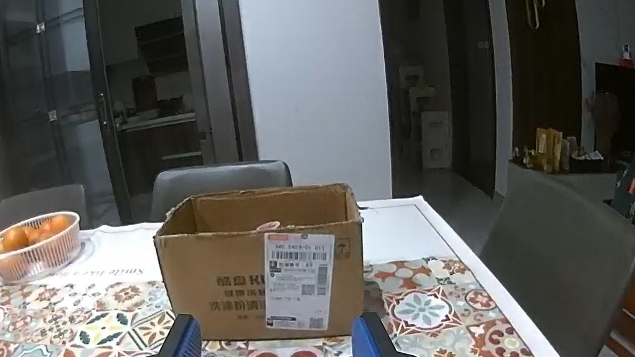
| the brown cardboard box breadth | 22.9 centimetres. |
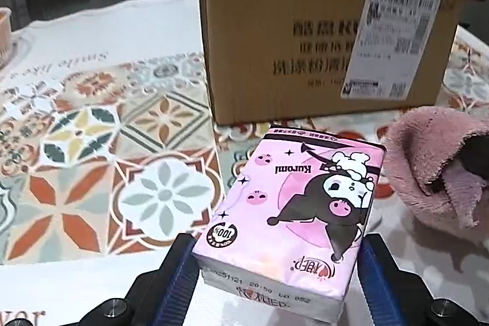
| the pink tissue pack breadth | 5.2 centimetres. |
